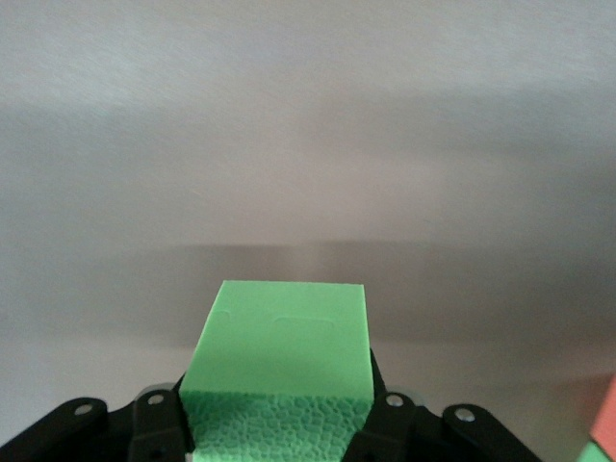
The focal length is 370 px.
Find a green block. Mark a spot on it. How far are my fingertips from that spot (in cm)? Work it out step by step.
Where the fingertips would meet: pixel (287, 376), depth: about 16.4 cm
Green block: pixel (276, 389), depth: about 11.0 cm
Forward = object depth - fingertip depth = 11.0 - 16.4 = -5.4 cm
Right of the fingertips: about 0.0 cm
Down from the fingertips: about -1.7 cm
Straight-line distance = sqrt(forward^2 + right^2 + down^2) = sqrt((-5.4)^2 + 0.0^2 + (-1.7)^2) = 5.7 cm
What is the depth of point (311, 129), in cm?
20.2
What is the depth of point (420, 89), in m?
0.195
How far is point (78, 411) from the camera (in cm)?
10.3
